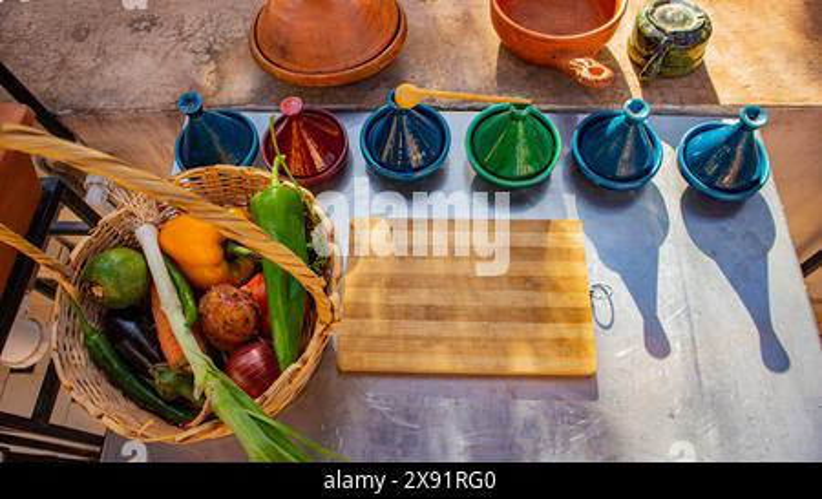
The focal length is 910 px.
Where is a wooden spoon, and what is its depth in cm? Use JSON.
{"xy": [422, 94], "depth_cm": 135.0}
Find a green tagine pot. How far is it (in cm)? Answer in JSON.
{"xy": [512, 145], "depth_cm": 141.7}
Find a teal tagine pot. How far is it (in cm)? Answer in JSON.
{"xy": [618, 147], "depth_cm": 141.7}
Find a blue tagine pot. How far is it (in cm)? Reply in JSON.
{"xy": [726, 156], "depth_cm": 140.9}
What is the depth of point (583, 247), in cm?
141.1
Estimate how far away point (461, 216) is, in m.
1.46
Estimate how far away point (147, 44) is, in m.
1.81
